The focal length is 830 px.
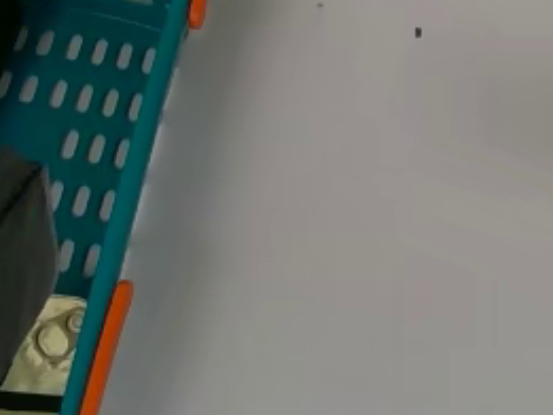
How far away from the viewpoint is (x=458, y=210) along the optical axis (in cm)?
43.3

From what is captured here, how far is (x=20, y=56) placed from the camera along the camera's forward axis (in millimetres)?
612

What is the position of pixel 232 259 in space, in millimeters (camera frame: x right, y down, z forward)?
(-21, 25, 427)

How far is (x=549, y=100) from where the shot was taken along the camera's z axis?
17.73 inches

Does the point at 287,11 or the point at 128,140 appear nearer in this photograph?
the point at 287,11

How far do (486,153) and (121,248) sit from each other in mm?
198

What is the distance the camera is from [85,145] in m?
0.592

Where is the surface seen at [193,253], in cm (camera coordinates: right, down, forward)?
(-3.9, 2.1, 42.8)

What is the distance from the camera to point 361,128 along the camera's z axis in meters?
0.446

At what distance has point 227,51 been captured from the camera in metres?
0.458

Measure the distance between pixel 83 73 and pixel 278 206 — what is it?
241mm

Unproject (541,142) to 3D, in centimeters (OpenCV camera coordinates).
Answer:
(14.7, -3.5, 44.4)

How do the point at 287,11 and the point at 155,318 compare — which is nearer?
the point at 155,318

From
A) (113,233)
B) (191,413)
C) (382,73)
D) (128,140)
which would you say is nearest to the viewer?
(113,233)

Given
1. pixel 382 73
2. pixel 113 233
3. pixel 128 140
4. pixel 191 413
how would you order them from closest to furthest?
1. pixel 113 233
2. pixel 191 413
3. pixel 382 73
4. pixel 128 140

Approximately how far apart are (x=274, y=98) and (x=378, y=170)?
6.9cm

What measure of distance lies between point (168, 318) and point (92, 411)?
8.1cm

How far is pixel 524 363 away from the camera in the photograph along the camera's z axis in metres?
0.412

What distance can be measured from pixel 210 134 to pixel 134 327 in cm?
10.3

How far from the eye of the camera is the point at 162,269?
42.6 centimetres

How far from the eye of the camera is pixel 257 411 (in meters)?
0.408
